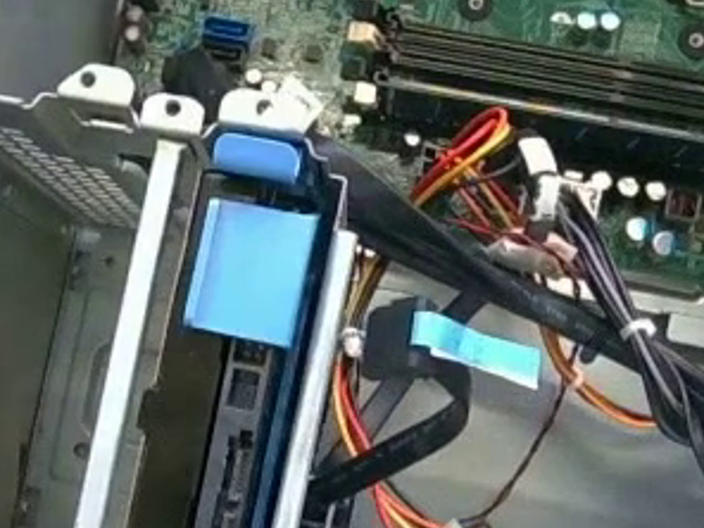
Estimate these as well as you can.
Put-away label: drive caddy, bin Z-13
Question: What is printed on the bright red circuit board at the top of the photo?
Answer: The circuit board at the top is green, not red.

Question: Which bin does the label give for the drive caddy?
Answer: The label gives bin Z-13 for the drive caddy.

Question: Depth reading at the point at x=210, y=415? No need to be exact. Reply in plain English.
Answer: Depth: 19 cm.

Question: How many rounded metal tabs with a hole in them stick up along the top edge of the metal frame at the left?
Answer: There are three rounded metal tabs with holes.

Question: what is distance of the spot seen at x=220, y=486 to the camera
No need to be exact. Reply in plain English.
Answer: Approximately 18 cm.

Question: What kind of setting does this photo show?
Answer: The inside of an open computer case

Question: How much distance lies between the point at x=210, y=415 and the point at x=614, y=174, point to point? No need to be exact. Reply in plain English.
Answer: They're about 19 cm apart.

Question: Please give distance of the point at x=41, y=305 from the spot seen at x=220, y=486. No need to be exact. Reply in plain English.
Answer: 16 cm

